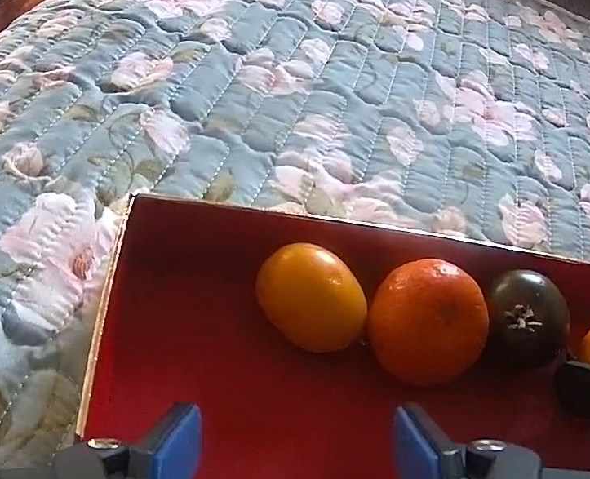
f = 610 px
Q1. What distance separates the spot at column 108, row 148 from the camera?
A1. Maybe 0.244 metres.

Q2. Which is further into the scene, the spot at column 5, row 352 or the spot at column 556, row 433?
A2. The spot at column 556, row 433 is further.

Q3. Tell me how far it is between the spot at column 556, row 433 and the spot at column 108, row 148.
A3. It comes to 0.208 metres.

Q4. What depth would a depth sensor at the camera report for the spot at column 249, row 382?
A4. Its depth is about 0.187 metres.

Q5. Is the spot at column 235, row 430 out past 0.08 metres from the camera?
A5. Yes.

